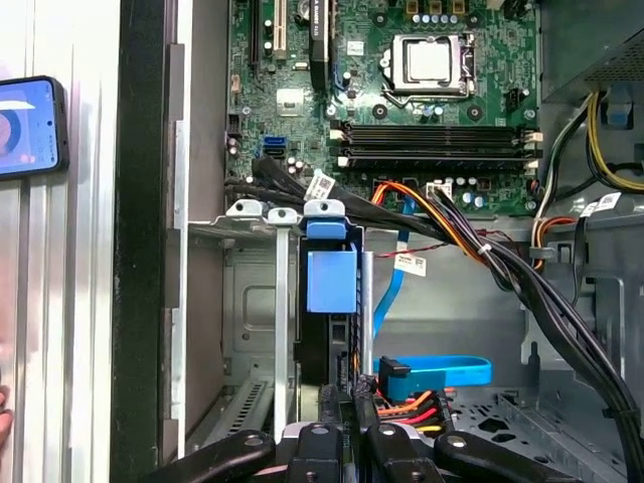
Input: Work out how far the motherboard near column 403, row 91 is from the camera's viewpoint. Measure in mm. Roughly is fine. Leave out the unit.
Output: 309
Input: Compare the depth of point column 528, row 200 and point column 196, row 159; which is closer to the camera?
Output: point column 196, row 159
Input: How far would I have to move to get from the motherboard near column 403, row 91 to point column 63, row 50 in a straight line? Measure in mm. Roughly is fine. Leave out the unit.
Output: 285
